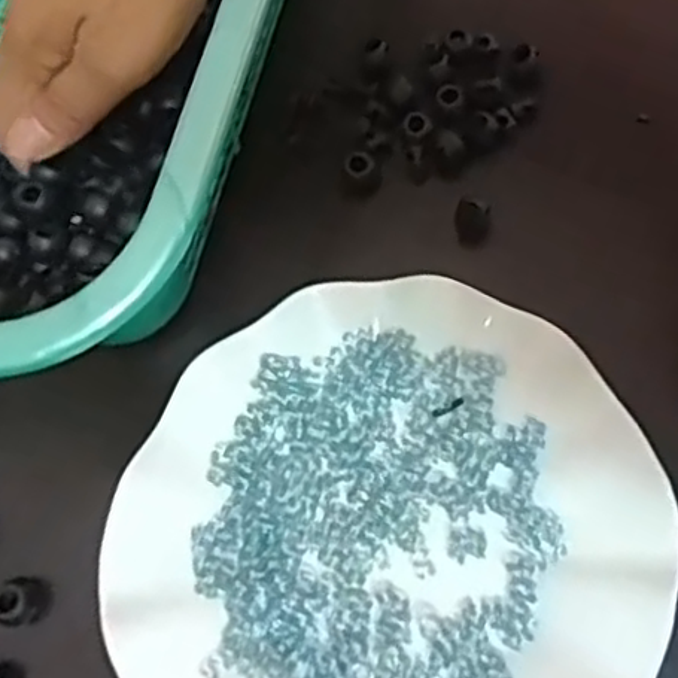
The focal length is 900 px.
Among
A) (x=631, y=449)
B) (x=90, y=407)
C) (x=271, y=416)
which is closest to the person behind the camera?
(x=631, y=449)

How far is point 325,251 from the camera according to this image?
0.399 metres

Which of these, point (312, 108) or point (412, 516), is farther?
point (312, 108)

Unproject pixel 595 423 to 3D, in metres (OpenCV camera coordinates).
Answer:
(0.092, 0.029, 0.319)

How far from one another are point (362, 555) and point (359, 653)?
0.031m

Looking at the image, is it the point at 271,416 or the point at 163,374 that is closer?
the point at 271,416

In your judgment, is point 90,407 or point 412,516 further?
point 90,407

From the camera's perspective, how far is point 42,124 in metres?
0.340

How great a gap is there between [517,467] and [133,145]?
0.194 meters

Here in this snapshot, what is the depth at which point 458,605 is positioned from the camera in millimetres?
324

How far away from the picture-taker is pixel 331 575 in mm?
332

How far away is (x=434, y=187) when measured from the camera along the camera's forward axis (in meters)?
0.384

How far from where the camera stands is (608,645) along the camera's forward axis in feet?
0.988

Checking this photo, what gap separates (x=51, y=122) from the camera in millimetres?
339

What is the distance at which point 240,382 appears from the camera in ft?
1.133

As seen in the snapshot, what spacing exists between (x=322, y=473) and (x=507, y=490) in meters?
0.068

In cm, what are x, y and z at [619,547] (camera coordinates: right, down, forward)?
(9.6, 6.9, 30.8)

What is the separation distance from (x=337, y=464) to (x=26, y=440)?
131 mm

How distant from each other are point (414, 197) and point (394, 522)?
0.138 metres

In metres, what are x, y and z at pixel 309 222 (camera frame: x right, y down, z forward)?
(-0.012, -0.053, 0.397)

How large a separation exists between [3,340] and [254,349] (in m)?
0.097

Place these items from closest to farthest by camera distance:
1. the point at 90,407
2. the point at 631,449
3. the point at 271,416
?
the point at 631,449 < the point at 271,416 < the point at 90,407

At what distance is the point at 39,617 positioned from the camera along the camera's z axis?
0.357m
